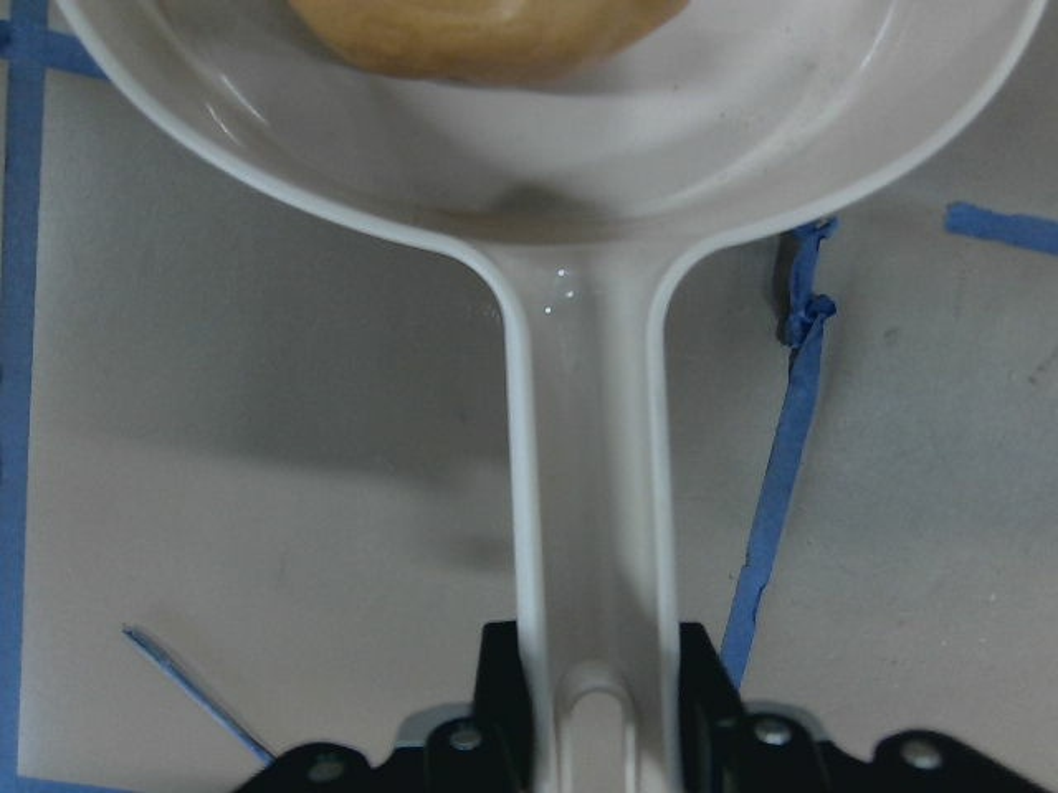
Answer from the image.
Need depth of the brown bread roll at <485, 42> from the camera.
About 0.177 meters

